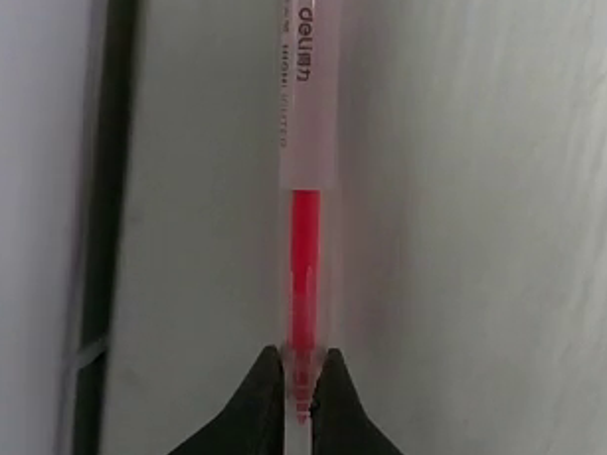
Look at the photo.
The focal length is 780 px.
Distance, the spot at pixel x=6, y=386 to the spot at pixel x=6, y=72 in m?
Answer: 0.07 metres.
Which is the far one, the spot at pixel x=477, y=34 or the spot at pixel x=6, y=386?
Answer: The spot at pixel x=6, y=386.
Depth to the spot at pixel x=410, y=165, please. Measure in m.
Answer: 0.14 metres.
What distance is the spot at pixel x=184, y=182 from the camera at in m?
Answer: 0.15 metres.
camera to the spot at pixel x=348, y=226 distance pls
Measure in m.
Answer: 0.15 metres.
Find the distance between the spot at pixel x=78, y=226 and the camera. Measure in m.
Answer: 0.16 metres.
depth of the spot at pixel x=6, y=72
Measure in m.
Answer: 0.15 metres.
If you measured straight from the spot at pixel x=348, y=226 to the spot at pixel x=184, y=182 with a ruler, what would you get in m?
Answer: 0.03 metres.
